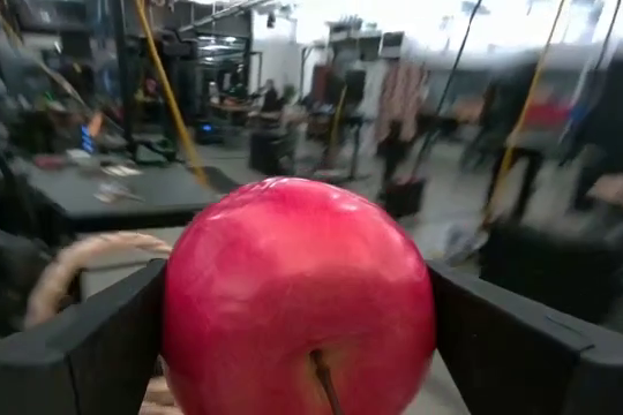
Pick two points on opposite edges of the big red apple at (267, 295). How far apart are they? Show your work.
Actual span ≈ 6.5 cm
Endpoints: (165, 295), (432, 295)
Apparent span = 432 − 165 = 267 px
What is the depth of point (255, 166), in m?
5.343
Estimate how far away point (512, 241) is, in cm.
206.3
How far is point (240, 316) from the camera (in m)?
0.079
